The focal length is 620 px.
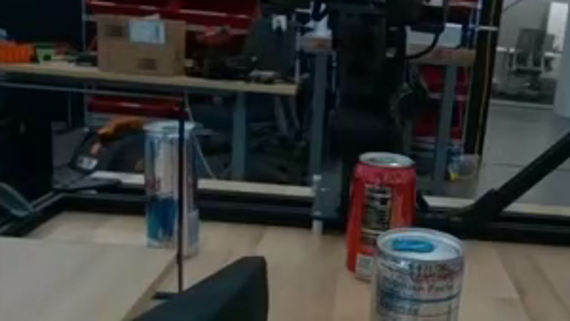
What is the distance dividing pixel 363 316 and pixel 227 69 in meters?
2.604

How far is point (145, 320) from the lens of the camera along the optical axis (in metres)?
0.078

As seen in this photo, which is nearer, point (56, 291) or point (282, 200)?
point (56, 291)

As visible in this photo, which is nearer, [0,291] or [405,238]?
[405,238]

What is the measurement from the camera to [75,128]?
11.302 ft

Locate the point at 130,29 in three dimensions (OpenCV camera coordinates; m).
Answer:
(-0.678, -0.590, 2.993)

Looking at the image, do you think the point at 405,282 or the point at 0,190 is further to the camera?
the point at 0,190

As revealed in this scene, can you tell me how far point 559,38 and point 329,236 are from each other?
455.0cm

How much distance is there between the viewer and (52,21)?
4.271 m

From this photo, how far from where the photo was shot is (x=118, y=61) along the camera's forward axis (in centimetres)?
301.2

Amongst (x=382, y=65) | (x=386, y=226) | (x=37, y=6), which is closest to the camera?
(x=386, y=226)

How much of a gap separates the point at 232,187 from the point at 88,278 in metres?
0.380

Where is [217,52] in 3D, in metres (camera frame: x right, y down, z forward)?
(-0.315, -0.535, 3.199)

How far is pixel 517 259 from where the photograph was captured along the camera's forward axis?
0.696 meters

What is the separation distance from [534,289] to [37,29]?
4.165 metres

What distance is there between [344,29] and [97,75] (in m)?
2.419

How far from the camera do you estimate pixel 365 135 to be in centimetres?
71.9

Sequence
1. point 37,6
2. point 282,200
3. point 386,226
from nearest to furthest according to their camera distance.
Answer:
1. point 386,226
2. point 282,200
3. point 37,6

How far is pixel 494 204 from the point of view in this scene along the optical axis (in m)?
0.746

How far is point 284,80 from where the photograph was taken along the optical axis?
9.522ft

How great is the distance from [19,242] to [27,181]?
2.693 m

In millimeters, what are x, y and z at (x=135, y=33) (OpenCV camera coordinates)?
(-653, -574, 2991)

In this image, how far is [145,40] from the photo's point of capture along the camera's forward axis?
2993mm
